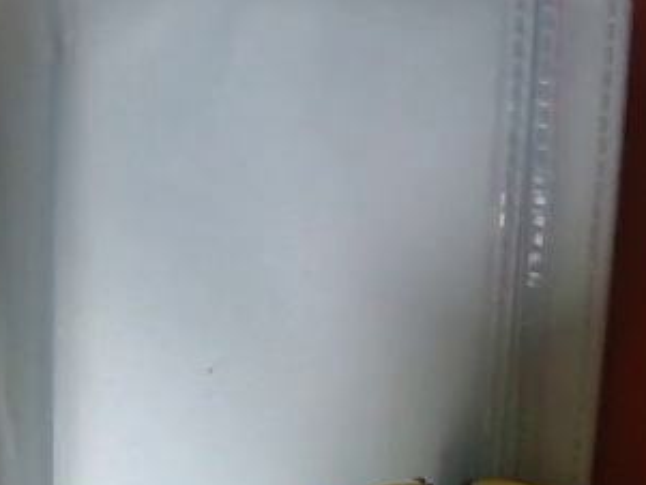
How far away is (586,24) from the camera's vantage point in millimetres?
77

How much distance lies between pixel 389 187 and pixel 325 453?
3.2cm

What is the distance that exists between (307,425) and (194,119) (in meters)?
0.04

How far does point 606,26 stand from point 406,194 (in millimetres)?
26

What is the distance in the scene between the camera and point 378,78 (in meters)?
0.09

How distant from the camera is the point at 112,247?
0.11 meters

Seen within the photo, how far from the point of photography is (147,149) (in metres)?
0.10

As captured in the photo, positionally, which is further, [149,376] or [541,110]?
[149,376]

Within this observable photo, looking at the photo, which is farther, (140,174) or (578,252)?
(140,174)

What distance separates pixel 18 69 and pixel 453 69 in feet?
0.19

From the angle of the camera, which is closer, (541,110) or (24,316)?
(541,110)

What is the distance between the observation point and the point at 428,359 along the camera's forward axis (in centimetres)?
8.9

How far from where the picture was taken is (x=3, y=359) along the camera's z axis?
0.12 m

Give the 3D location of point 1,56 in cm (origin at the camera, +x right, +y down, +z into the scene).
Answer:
(-3.9, -2.3, 10.8)

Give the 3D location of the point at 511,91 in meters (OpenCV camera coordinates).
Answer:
(0.018, -0.015, 0.080)

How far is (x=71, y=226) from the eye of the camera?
110mm

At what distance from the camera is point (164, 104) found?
100mm

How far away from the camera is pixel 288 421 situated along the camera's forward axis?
0.325 ft

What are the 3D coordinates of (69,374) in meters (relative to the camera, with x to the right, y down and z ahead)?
(-0.032, 0.017, 0.114)
